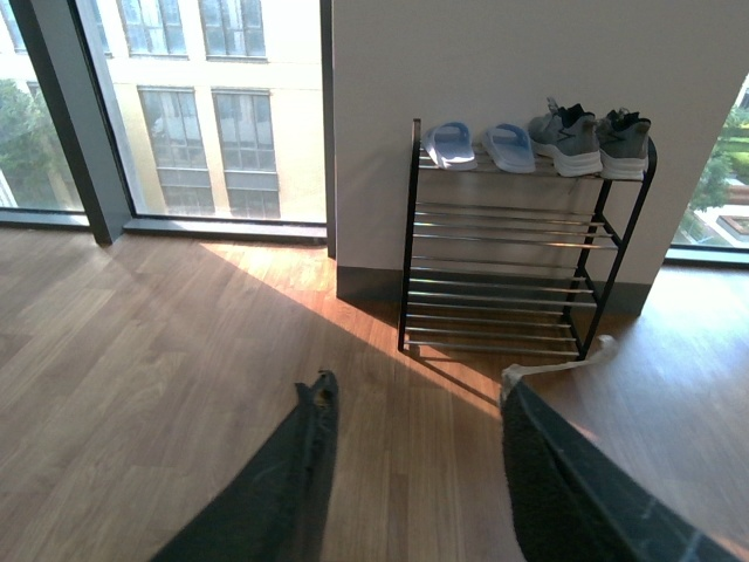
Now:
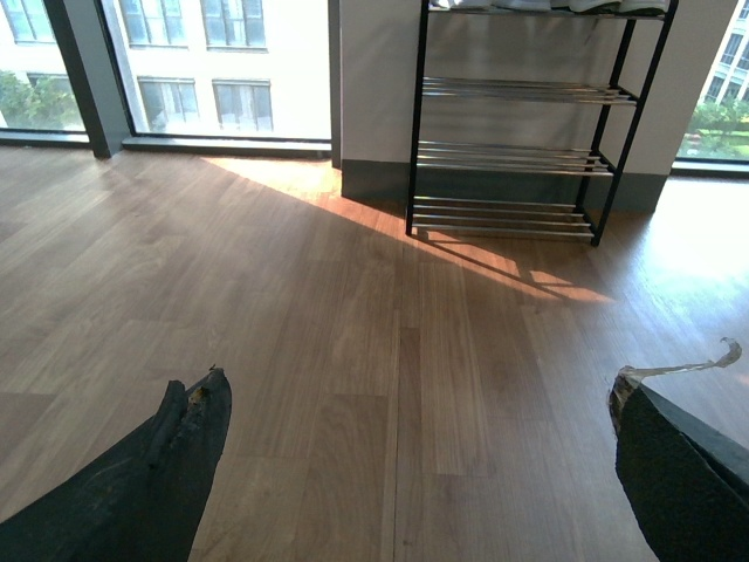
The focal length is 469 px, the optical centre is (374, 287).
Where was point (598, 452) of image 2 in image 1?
hidden
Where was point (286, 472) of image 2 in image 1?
hidden
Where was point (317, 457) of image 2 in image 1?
hidden
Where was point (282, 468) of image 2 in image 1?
hidden
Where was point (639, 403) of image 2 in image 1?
on the gripper
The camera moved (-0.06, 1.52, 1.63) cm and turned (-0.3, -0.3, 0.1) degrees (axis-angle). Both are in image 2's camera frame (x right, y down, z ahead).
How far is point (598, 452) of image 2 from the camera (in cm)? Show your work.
In image 1: hidden, so can't triangulate
Estimated depth ≈ 67.8 cm
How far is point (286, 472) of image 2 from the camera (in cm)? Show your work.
In image 1: hidden, so can't triangulate
Estimated depth ≈ 64.8 cm
